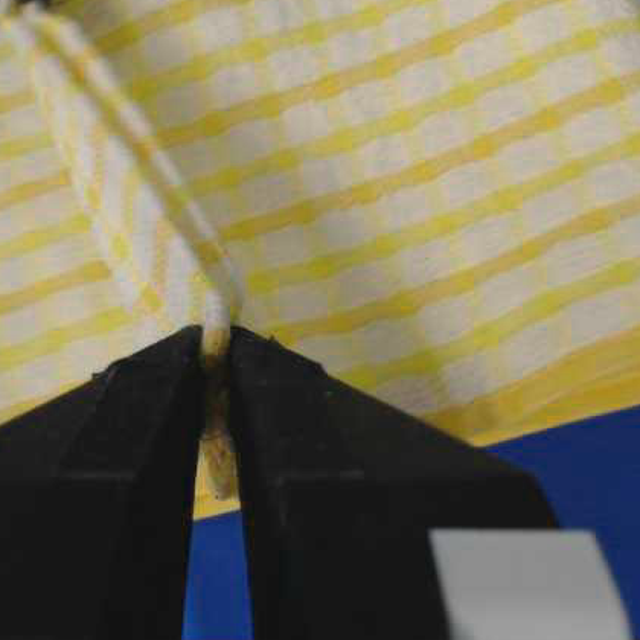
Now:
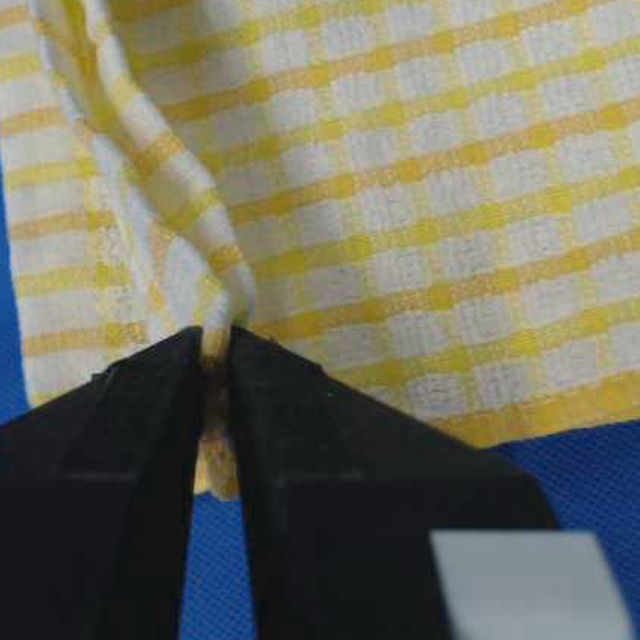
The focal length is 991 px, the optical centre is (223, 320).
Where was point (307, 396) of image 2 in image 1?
on the gripper
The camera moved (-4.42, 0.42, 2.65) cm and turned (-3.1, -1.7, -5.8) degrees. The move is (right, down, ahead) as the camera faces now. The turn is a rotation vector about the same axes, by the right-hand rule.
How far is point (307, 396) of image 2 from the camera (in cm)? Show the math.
Same point in image 1: it moves with the camera, so can't triangulate
Depth ≈ 11.5 cm
